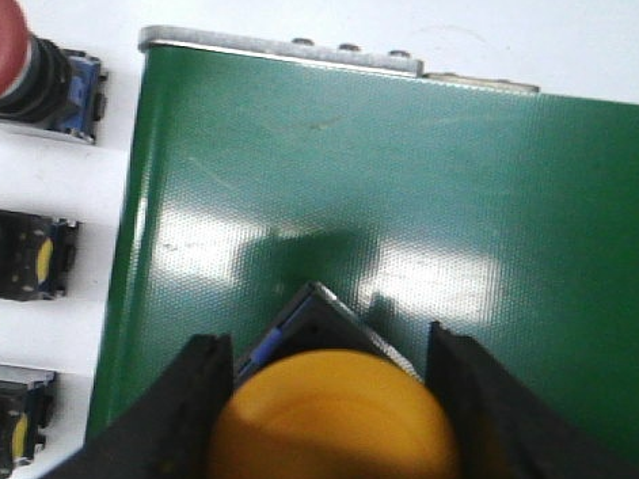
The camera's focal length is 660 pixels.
Find the depth of the surface at (295, 453). Roughly is fine. Use a full sentence.
Relative to the camera, the surface at (295, 453) sits at a depth of 4 in.
Find the depth of the surface at (345, 61). Roughly is fine. Use a full sentence.
Relative to the camera, the surface at (345, 61) sits at a depth of 7 in.
Find the depth of the surface at (246, 12). Roughly is fine. Use a full sentence.
Relative to the camera, the surface at (246, 12) sits at a depth of 10 in.
